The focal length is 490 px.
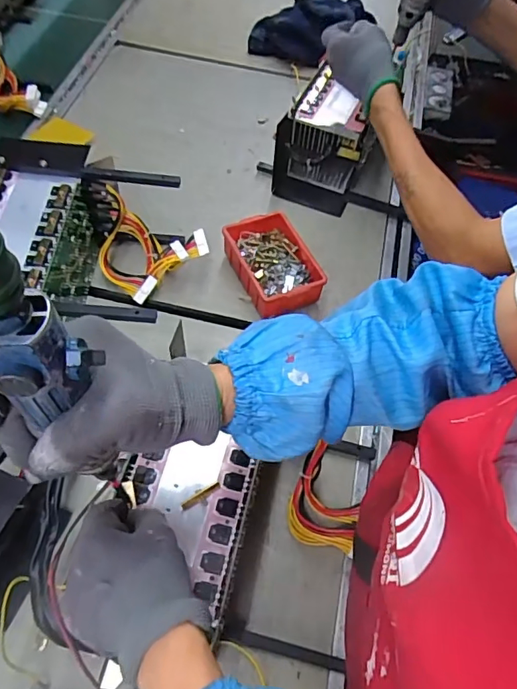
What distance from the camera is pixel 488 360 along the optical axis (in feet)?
1.015

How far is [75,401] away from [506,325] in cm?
24.6

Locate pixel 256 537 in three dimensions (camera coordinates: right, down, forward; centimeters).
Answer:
(-0.2, 21.1, 53.6)

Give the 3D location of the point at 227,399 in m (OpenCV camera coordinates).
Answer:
(-0.019, 0.034, 0.301)

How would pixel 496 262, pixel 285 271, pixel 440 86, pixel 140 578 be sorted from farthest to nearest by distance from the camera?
pixel 440 86, pixel 285 271, pixel 496 262, pixel 140 578

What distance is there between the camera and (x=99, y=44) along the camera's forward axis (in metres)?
1.068

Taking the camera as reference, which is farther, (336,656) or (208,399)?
(336,656)

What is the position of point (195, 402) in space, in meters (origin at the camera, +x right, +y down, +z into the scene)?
(-0.037, 0.034, 0.287)

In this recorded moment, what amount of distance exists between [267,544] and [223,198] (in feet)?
1.784

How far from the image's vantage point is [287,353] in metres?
0.303

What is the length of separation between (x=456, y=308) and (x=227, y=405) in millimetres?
156

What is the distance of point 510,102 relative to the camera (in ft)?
5.009

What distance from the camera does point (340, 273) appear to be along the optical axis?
0.730 m

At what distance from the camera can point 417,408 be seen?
32.3 centimetres

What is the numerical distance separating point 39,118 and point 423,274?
853 millimetres

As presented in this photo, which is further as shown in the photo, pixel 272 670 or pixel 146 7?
pixel 146 7

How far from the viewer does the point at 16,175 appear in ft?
2.101

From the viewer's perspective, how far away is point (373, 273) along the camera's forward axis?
74.5cm

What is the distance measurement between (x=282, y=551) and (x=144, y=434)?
1.108ft

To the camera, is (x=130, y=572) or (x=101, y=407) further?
(x=130, y=572)

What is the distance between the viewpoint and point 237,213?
80.8 cm

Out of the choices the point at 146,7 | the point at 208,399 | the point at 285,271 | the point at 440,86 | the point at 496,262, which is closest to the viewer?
the point at 208,399

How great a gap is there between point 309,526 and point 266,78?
88.4 centimetres
